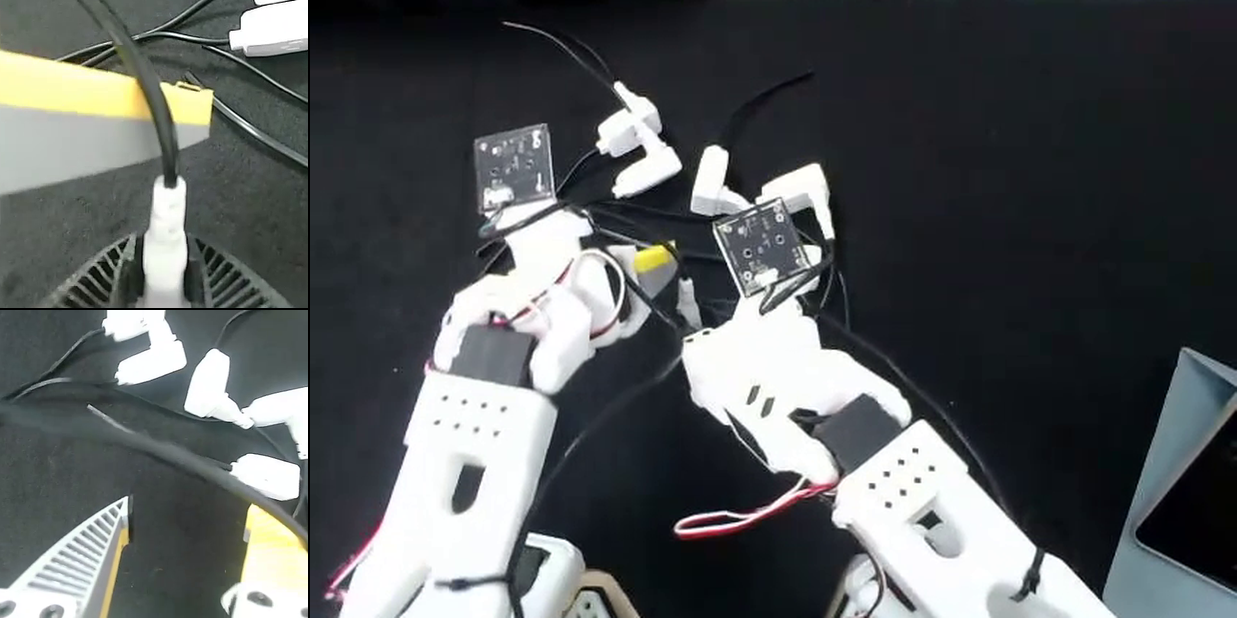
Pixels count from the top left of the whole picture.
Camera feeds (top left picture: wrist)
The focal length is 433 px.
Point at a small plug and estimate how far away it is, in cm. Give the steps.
Pixel: (163, 295)
Endpoints: (142, 260), (187, 260)
Size in the image = 187 - 142 = 45 px
Physical size ≈ 1.2 cm
Distance from the camera = focal length * physical size / size in the image = 433 * 1.2 / 45 = 11.5 cm
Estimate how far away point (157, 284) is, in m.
0.12
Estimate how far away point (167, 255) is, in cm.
11.8
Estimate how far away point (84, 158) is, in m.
0.10
